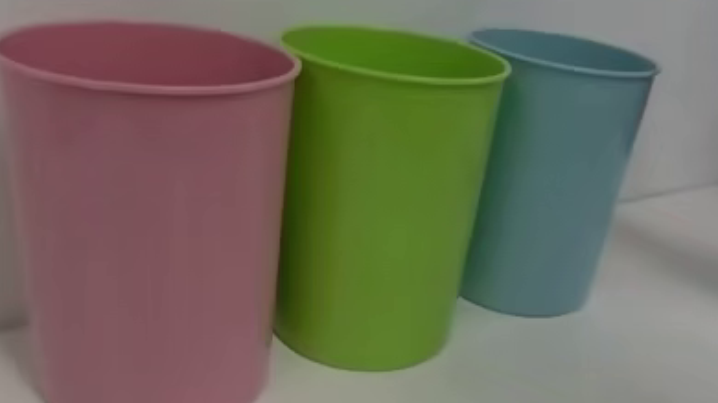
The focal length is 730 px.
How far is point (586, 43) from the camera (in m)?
0.660
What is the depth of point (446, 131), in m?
0.465
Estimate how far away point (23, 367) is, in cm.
48.2
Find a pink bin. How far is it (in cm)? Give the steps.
Pixel: (150, 203)
Endpoints: (21, 230), (278, 230)
Size in pixels = 278 − 21 = 257 px
Physical size ≈ 14.0 cm
Depth = focal length × physical size ÷ size in pixels = 730 × 14.0 ÷ 257 = 39.8 cm
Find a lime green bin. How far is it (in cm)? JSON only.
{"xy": [385, 161], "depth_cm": 46.4}
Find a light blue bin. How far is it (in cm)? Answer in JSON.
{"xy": [566, 129], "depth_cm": 55.6}
